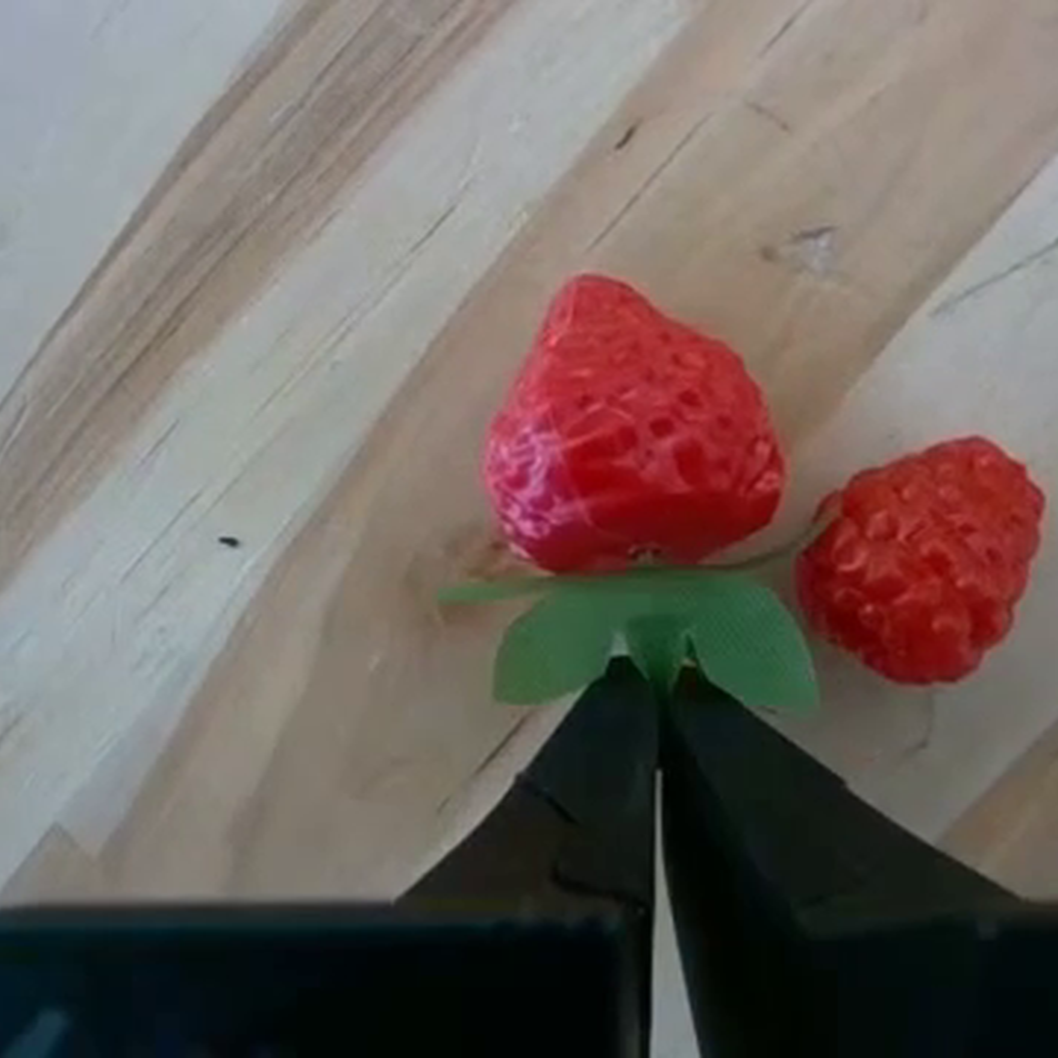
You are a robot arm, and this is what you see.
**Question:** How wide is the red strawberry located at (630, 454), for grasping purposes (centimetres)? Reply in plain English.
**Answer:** The breadth of the red strawberry located at (630, 454) is about 3.0 cm.

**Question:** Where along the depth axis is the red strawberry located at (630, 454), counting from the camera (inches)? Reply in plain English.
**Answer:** In this image, the depth of the red strawberry located at (630, 454) is roughly 3.6 in.

